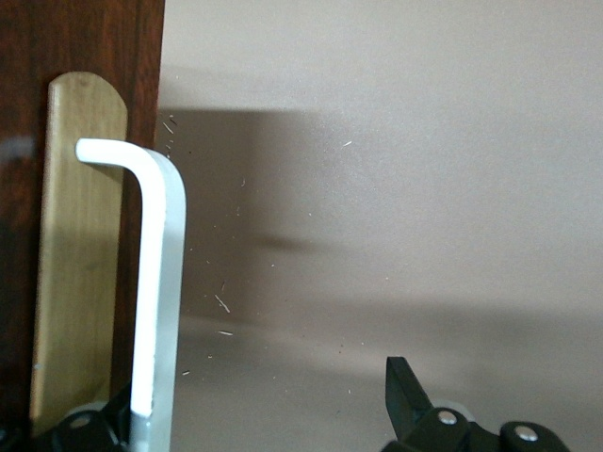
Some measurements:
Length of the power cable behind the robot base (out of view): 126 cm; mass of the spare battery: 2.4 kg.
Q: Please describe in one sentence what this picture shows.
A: The picture shows a white bent handle mounted on a light wooden strip attached to a dark brown wooden panel, beside a plain greyish surface with small scattered flecks, with black gripper parts at the bottom edge.
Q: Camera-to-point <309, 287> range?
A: 0.265 metres
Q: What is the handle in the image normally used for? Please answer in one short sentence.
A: It is normally gripped in order to pull or push something open or closed.
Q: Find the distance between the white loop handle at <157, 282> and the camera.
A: 0.107 metres
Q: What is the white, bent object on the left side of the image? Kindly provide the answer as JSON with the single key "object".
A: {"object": "handle"}
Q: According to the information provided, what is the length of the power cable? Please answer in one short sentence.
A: The power cable is 126 cm long.
